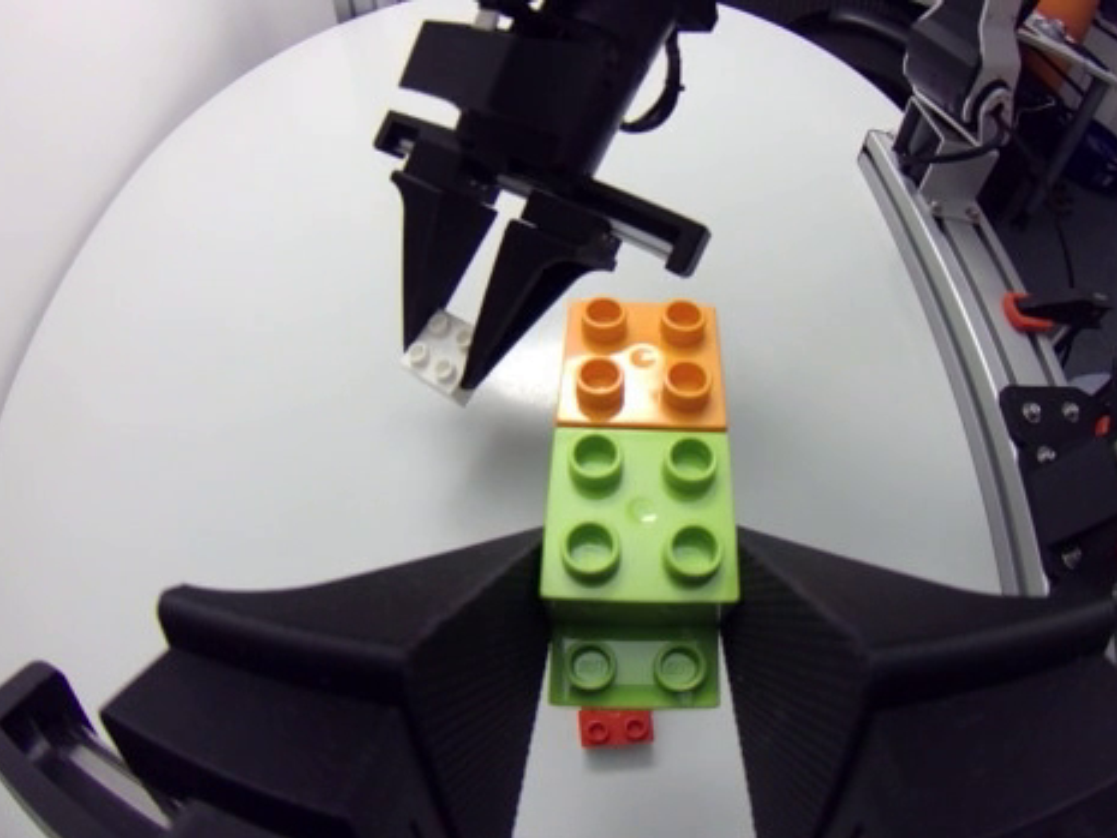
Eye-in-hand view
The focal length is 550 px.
**Suppose the image is mirrored top-to-bottom; is the orange brick at (640, 349) then positioned higher in it than the green brick at (640, 551)?
A. yes B. no**
B

**If a gradient fades the image to black at its bottom edge, which of the orange brick at (640, 349) or the green brick at (640, 551) would be dimmed more?
A. the green brick B. the orange brick**
A

